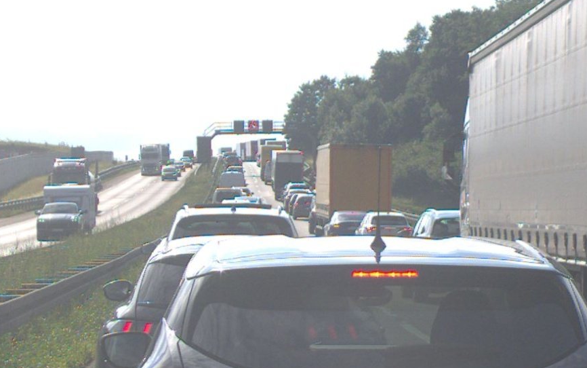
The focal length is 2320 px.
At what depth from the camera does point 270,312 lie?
6625mm

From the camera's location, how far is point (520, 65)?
3070 centimetres

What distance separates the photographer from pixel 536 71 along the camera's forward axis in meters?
29.3

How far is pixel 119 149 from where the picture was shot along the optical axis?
6569 mm

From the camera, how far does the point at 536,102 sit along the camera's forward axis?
94.9 ft

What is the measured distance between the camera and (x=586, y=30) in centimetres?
2437

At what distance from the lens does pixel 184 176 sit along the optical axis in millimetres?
6703

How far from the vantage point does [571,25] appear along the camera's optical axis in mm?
25966

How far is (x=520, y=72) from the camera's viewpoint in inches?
1221

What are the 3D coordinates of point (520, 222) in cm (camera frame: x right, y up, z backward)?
(298, -50, -3055)
